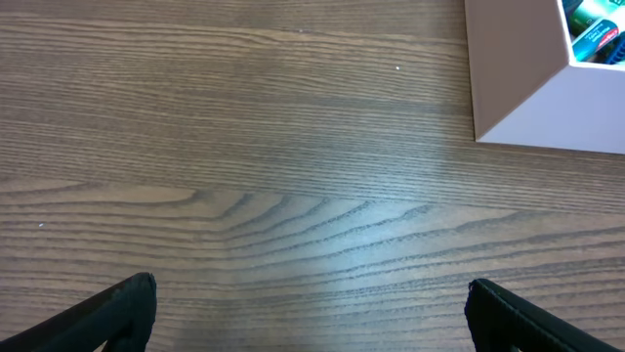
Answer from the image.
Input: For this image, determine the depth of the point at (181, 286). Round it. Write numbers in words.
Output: Nine inches.
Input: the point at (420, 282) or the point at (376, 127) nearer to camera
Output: The point at (420, 282).
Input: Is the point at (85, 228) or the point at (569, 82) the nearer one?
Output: The point at (569, 82).
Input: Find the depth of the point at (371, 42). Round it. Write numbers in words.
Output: Twelve inches.
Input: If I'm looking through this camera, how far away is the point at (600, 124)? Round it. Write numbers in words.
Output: Nine inches.
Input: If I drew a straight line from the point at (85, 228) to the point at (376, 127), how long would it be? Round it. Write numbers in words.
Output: Ten inches.
